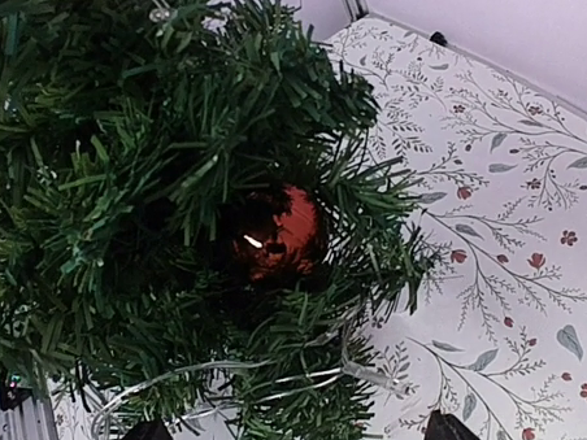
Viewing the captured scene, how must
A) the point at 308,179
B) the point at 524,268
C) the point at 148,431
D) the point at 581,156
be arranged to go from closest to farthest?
1. the point at 148,431
2. the point at 308,179
3. the point at 524,268
4. the point at 581,156

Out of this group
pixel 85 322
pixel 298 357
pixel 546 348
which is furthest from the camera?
pixel 546 348

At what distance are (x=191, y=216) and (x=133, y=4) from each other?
7.9cm

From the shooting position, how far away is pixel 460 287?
0.373 m

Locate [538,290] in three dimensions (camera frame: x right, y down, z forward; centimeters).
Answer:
(21.2, 6.1, 34.1)

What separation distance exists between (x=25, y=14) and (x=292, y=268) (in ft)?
0.441

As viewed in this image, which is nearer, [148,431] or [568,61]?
[148,431]

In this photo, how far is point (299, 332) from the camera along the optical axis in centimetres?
14.9

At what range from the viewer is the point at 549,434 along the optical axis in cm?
27.1

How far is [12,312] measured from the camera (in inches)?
4.54

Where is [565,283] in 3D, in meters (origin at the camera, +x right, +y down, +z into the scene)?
(0.237, 0.056, 0.334)

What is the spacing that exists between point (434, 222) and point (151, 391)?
0.346 meters

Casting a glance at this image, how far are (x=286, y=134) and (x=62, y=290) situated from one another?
9.3cm

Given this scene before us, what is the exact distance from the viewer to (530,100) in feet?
1.513

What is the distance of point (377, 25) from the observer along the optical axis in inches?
26.38

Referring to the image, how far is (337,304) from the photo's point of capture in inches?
6.15

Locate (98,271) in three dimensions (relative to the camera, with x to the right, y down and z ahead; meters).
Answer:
(-0.053, 0.014, 0.112)

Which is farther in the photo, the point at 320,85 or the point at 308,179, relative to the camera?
the point at 308,179

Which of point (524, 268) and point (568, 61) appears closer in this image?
point (524, 268)

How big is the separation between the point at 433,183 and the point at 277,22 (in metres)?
0.354

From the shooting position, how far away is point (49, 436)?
0.434 metres

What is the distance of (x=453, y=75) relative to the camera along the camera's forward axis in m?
0.532

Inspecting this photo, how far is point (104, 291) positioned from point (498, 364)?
0.314 metres
